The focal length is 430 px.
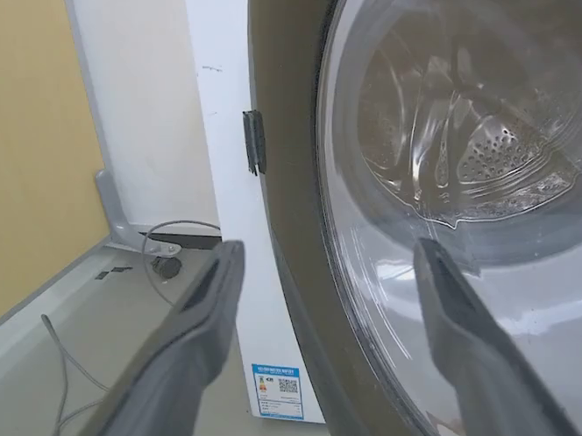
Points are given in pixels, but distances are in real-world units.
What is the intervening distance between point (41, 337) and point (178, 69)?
65.2 centimetres

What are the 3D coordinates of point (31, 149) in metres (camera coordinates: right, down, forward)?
(-0.526, -0.139, 0.921)

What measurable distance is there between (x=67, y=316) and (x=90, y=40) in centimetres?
62.4

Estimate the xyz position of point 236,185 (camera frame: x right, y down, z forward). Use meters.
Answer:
(-0.060, -0.035, 0.478)

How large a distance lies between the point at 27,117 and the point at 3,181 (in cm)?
13.9

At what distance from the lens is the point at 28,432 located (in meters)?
0.72

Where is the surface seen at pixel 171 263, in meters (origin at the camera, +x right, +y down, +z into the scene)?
(-0.298, 0.117, 1.104)

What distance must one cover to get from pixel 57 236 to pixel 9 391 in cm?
33.2

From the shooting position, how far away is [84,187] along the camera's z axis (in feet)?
3.49

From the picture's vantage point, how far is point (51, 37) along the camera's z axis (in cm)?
93.9

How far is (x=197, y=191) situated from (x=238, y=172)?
68.8 cm

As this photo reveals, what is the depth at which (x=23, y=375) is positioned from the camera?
85.2cm

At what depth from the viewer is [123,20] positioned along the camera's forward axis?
3.196 feet

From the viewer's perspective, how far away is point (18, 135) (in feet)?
2.92

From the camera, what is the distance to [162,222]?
3.929 ft

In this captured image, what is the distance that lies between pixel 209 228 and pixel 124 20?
1.695 feet

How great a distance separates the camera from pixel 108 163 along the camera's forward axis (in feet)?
3.71

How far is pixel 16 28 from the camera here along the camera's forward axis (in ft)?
2.83
